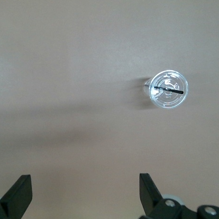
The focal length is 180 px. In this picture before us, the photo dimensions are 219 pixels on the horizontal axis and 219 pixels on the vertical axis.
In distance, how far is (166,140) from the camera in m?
0.63

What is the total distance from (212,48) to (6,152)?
763 mm

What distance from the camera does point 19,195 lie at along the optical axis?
12.2 centimetres

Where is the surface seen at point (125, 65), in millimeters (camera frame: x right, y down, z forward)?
(50, -140, 590)

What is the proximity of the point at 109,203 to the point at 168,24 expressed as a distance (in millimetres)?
637

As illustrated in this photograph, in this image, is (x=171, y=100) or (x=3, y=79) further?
(x=3, y=79)

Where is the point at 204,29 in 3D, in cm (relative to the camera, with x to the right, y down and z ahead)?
(29.5, -24.7, 58.3)

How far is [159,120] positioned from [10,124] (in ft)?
1.66

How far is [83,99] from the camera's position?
0.60m

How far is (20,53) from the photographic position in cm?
57.0

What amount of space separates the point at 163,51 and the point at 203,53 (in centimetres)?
12.4

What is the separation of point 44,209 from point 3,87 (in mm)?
460

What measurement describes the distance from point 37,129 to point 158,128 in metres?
0.41

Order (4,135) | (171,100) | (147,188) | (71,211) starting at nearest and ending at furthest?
(147,188) < (171,100) < (4,135) < (71,211)

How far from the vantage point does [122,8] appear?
564 millimetres

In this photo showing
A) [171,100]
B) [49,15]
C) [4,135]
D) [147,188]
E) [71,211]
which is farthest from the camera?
[71,211]

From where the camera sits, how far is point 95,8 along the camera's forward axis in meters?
0.56

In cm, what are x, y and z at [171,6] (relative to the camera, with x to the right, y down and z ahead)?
(18.8, -31.6, 56.9)

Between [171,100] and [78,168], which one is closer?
[171,100]

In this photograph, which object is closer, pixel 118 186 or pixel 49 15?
pixel 49 15

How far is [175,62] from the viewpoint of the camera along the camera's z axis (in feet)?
1.95

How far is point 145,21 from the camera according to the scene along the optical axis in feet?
1.88

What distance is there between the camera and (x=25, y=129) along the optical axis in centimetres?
60.7
